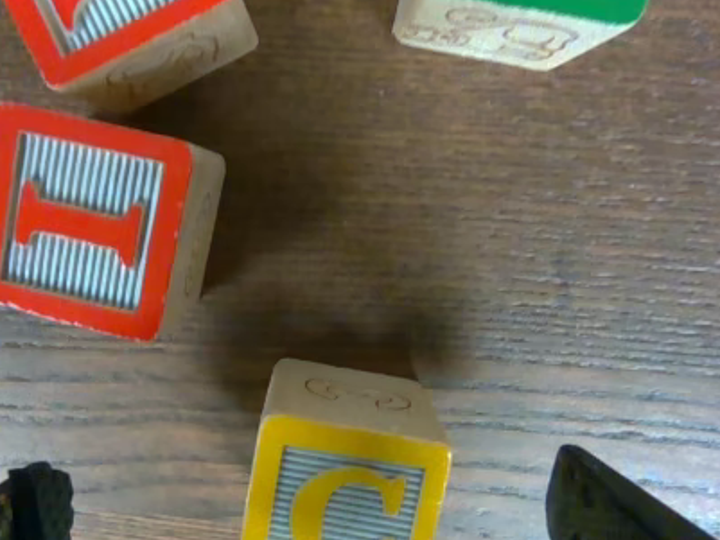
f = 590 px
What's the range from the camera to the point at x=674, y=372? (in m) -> About 0.124 m.
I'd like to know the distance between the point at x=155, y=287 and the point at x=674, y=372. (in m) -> About 0.102 m.
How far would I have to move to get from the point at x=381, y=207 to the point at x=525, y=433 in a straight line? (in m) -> About 0.055 m.
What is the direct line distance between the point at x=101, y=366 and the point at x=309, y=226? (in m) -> About 0.053 m.
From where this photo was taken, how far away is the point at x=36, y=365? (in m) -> About 0.116 m.
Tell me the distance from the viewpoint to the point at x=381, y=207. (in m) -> About 0.116 m.
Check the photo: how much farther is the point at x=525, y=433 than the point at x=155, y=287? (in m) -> About 0.039 m.
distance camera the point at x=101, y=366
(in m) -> About 0.117 m.
